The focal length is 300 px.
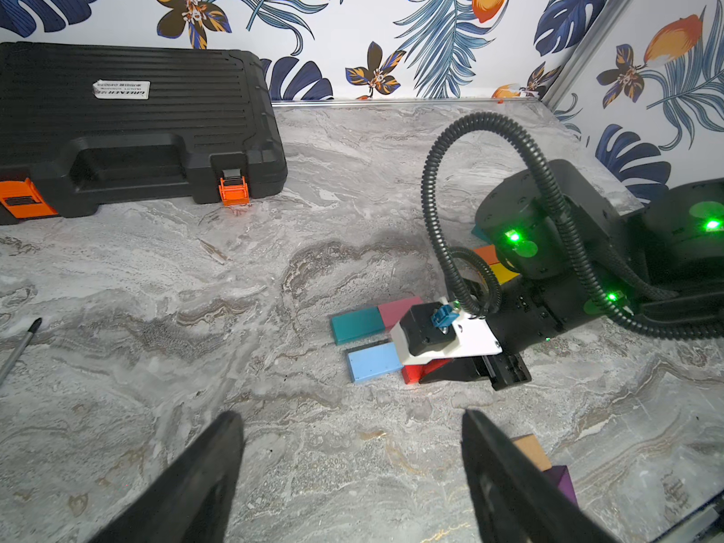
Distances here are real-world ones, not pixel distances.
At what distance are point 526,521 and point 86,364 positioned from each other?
39.1cm

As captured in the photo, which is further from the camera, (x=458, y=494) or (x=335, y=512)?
(x=458, y=494)

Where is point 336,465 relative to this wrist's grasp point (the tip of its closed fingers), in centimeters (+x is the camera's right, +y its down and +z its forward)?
(-2.3, 12.9, 20.4)

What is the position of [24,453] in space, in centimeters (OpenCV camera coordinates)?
(-29.1, 14.7, 25.9)

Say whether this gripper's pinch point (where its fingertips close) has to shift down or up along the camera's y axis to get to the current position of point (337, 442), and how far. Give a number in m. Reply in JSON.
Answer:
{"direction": "down", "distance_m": 0.114}

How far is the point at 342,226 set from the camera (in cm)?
44.9

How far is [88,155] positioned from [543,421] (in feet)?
2.008

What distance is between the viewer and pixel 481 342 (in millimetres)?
270

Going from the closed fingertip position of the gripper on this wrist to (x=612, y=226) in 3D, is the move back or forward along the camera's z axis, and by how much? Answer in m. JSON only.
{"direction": "forward", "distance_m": 0.102}

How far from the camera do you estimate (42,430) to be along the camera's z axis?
26.9 cm

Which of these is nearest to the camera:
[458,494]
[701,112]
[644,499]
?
[458,494]

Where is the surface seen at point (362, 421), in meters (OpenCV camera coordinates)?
(-0.001, 0.147, 0.325)

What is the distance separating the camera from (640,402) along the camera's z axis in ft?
1.318

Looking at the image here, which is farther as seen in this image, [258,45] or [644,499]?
[258,45]

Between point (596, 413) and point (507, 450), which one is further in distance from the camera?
point (596, 413)

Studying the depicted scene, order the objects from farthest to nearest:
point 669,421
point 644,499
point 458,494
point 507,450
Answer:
point 669,421 → point 644,499 → point 458,494 → point 507,450

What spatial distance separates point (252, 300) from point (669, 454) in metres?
0.520

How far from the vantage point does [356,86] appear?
619mm

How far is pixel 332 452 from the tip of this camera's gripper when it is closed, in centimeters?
24.2

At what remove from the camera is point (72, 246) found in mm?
355

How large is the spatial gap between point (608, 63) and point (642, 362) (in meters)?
0.626

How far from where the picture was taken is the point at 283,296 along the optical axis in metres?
0.377

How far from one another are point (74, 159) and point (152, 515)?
43.2 cm

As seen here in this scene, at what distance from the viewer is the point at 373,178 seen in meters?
0.513

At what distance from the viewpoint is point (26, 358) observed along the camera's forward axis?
29.2 centimetres

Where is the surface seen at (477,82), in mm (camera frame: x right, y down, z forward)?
(271, -418, 704)

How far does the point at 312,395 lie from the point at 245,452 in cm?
7.8
